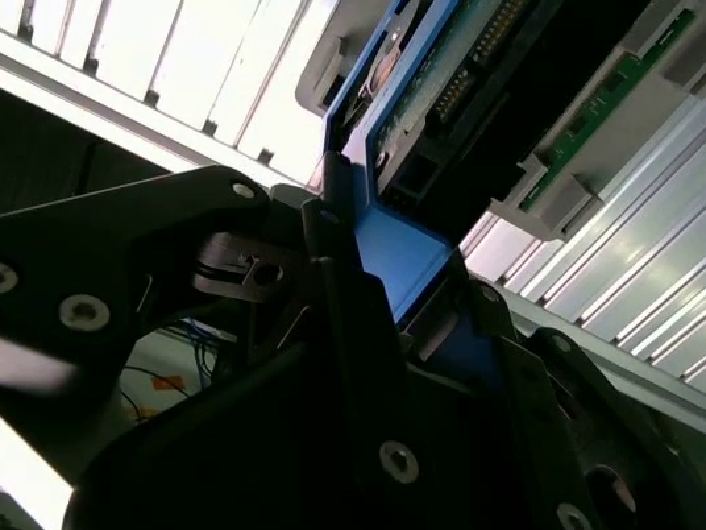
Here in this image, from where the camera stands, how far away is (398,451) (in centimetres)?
6.8

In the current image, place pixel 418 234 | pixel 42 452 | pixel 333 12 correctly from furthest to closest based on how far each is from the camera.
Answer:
1. pixel 333 12
2. pixel 418 234
3. pixel 42 452

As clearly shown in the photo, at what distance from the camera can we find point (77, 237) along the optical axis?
0.257 feet

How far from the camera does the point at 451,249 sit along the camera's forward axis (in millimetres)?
129

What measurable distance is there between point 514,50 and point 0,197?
4.905 ft

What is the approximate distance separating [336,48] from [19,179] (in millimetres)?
1258

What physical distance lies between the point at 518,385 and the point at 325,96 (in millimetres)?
247

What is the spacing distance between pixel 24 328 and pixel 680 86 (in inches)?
13.61

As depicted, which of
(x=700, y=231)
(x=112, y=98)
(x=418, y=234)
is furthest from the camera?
(x=700, y=231)

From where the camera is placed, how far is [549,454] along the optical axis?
0.080 meters

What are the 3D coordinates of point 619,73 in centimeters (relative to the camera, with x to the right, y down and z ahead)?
(15.2, -11.0, 29.5)

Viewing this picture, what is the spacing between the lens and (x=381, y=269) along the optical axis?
5.21 inches

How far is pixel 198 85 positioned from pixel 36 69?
10.1cm

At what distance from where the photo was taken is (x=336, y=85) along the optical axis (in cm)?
29.6

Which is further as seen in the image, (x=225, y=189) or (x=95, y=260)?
(x=225, y=189)

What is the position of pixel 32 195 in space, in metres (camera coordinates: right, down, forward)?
(-0.804, -0.173, 1.274)

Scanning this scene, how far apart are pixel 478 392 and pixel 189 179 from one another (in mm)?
69

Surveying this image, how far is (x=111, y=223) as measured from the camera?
0.084 metres

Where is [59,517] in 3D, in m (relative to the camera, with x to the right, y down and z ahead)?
(-0.037, 0.032, 0.065)

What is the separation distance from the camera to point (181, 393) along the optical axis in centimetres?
148.1

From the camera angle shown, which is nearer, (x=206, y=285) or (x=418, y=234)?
(x=206, y=285)

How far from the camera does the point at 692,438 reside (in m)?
1.761

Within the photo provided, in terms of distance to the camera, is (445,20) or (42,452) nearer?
(42,452)
